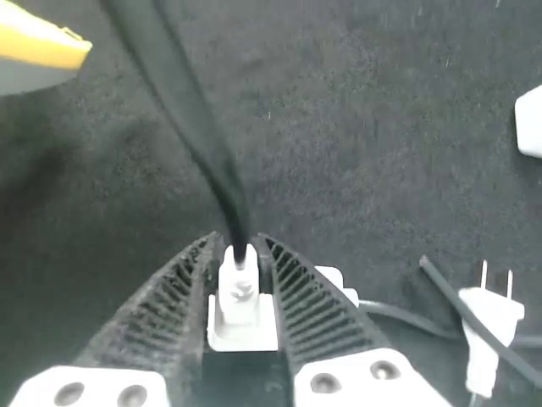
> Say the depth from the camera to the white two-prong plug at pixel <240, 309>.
About 120 millimetres.
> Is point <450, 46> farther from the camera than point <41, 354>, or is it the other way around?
Point <450, 46>.
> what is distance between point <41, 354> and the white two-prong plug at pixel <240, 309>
About 75 millimetres.
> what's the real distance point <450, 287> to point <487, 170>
About 60 millimetres.
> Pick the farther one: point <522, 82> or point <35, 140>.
Point <522, 82>.
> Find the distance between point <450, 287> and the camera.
About 166 millimetres.
